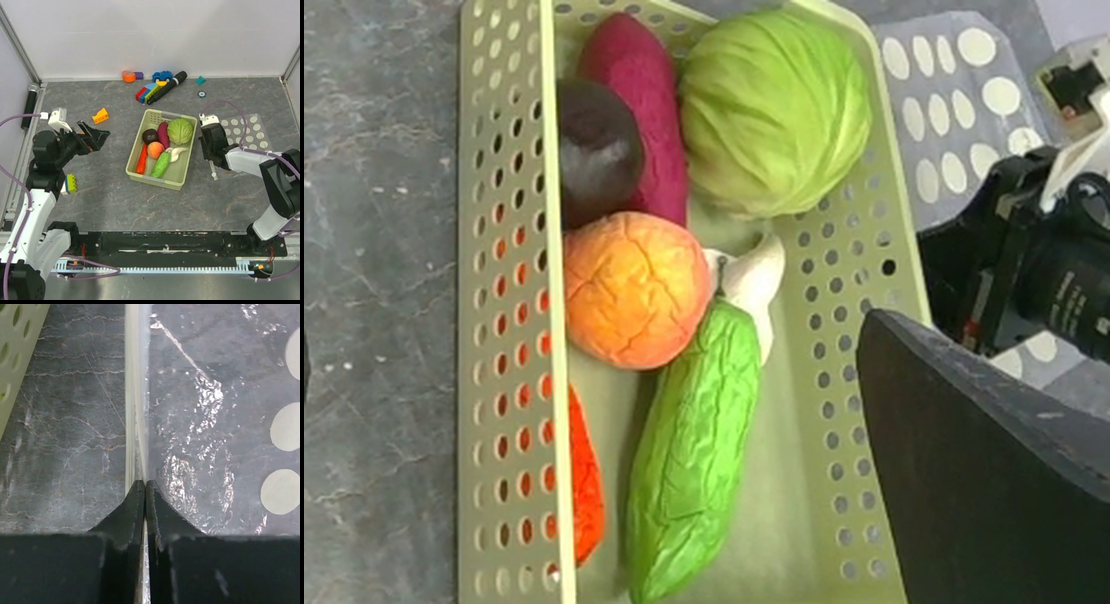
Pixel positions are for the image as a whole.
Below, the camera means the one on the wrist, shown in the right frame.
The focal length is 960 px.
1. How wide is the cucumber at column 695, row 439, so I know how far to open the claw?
Something like 4.2 centimeters.
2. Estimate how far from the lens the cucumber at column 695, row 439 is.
38.4 centimeters from the camera.
